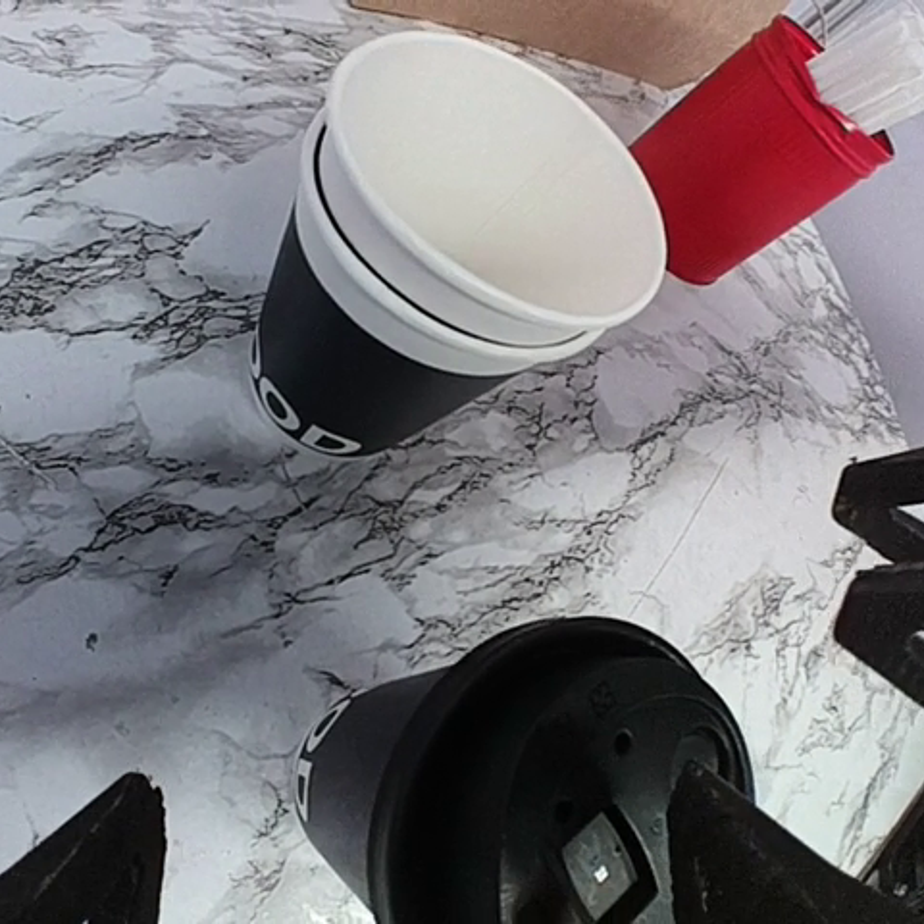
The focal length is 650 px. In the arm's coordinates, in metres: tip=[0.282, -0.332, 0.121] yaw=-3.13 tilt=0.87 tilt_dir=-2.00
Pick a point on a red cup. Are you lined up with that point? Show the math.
Red cup: pixel (753, 153)
Spot straight below the gripper: (407, 810)
Offset right in the picture: about 0.215 m
Offset up in the picture: about 0.273 m
Picture right, in the arm's axes = (cos(yaw), sin(yaw)) = (cos(-3.13), sin(-3.13)) = (-1.000, -0.012)
Picture up, in the arm's axes = (-sin(yaw), cos(yaw)) = (0.012, -1.000)
Move = offset right * picture right + offset up * picture up = 0.215 * (-1.000, -0.012) + 0.273 * (0.012, -1.000) = (-0.212, -0.276) m
Target = tip + move = (0.282, -0.332) + (-0.212, -0.276) = (0.070, -0.608) m
Length of the move = sqrt((-0.212)^2 + (-0.276)^2) = 0.348 m
Lined up (within 0.02 m)? 0.348 >= 0.02, so no
